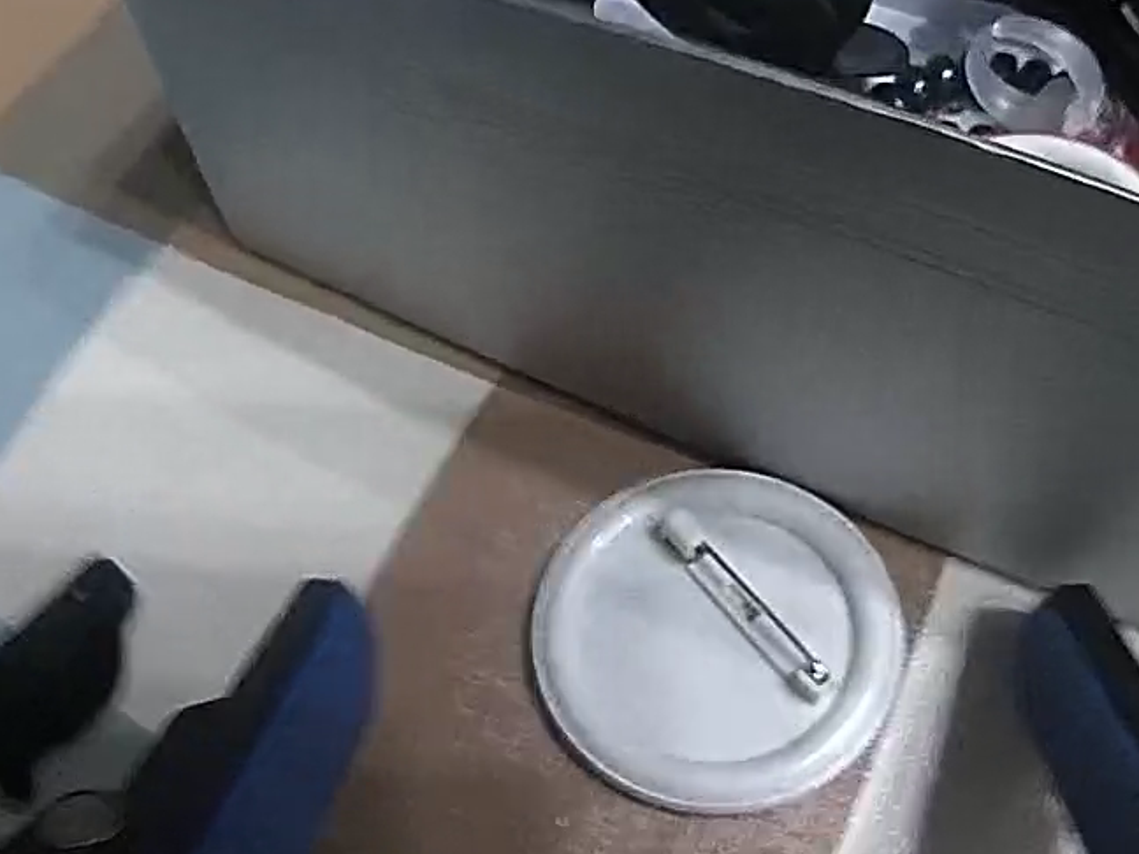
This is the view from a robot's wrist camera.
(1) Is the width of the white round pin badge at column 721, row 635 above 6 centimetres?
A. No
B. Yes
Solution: A. No
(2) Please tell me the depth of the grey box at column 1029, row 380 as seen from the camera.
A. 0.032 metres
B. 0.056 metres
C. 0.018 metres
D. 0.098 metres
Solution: D. 0.098 metres
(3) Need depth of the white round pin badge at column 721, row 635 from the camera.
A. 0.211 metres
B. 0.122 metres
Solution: B. 0.122 metres
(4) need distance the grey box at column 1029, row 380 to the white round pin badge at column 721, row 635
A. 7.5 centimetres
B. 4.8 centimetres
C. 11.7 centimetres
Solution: B. 4.8 centimetres
